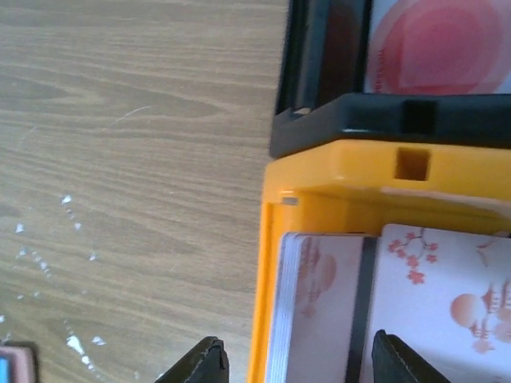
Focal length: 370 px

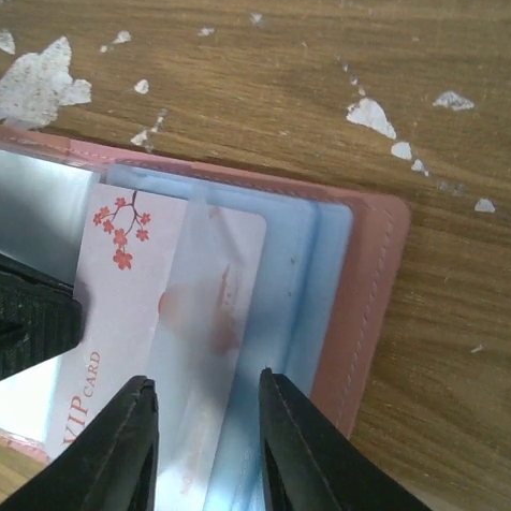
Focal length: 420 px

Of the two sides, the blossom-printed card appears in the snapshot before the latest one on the right.
